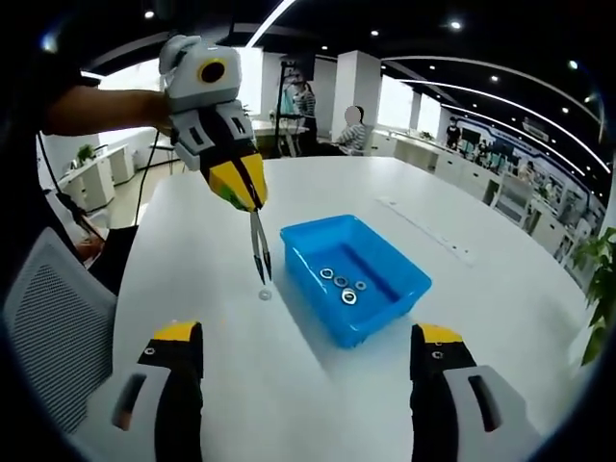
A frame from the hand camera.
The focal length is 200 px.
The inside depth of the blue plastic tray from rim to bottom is 5.0 cm.
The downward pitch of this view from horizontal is 33 deg.
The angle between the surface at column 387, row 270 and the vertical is 9 deg.
